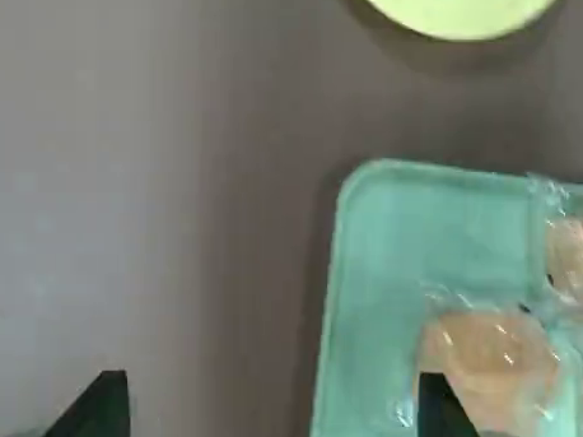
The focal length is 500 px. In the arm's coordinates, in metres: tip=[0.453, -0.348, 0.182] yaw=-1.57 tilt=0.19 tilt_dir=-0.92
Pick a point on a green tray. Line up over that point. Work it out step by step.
Green tray: at (418, 224)
Where the gripper would land: (255, 290)
Error right in the picture: about 0.114 m
Error up in the picture: about 0.044 m
Picture right, in the arm's axes = (cos(yaw), sin(yaw)) = (cos(-1.57), sin(-1.57)) = (0.001, -1.000)
Picture up, in the arm's axes = (-sin(yaw), cos(yaw)) = (1.000, 0.001)
Move = error right * picture right + error up * picture up = 0.114 * (0.001, -1.000) + 0.044 * (1.000, 0.001) = (0.044, -0.114) m
New position = tip + move = (0.453, -0.348) + (0.044, -0.114) = (0.497, -0.462) m
Distance to move = sqrt(0.044^2 + (-0.114)^2) = 0.122 m
Lined up to begin with (within 0.02 m)? 0.122 >= 0.02, so no
